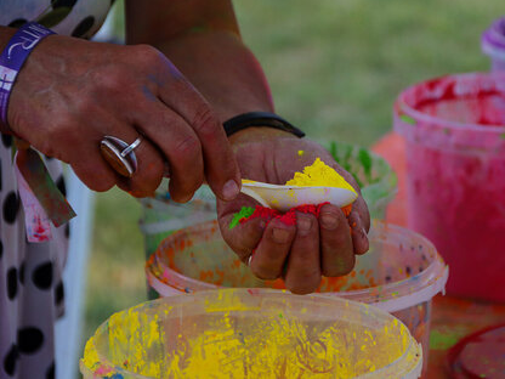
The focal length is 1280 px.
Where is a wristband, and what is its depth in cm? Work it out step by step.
Position in the image: (260, 122)
Opposite edges: (225, 122), (304, 133)
Apparent size = √((304 − 225)² + (133 − 122)²) = 80 px
Real size ≈ 5.4 cm
Distance from the camera = focal length × real size / apparent size = 1280 × 5.4 / 80 = 86.4 cm
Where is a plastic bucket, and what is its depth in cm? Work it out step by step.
Position in the image: (372, 277)
Opposite edges: (151, 260), (444, 282)
Apparent size = √((444 − 151)² + (282 − 260)²) = 294 px
Real size ≈ 20.1 cm
Distance from the camera = focal length × real size / apparent size = 1280 × 20.1 / 294 = 87.5 cm
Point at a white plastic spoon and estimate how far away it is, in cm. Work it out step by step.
Position in the image: (295, 194)
Opposite edges: (240, 191), (356, 198)
Apparent size = √((356 − 240)² + (198 − 191)²) = 116 px
Real size ≈ 7.1 cm
Distance from the camera = focal length × real size / apparent size = 1280 × 7.1 / 116 = 78.3 cm
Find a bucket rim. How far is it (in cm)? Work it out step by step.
Position in the image: (366, 295)
Opposite edges: (145, 266), (446, 278)
Apparent size = √((446 − 145)² + (278 − 266)²) = 301 px
Real size ≈ 18.8 cm
Distance from the camera = focal length × real size / apparent size = 1280 × 18.8 / 301 = 79.9 cm
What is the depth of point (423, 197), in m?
1.051
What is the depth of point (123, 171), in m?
0.698
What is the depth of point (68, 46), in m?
0.695
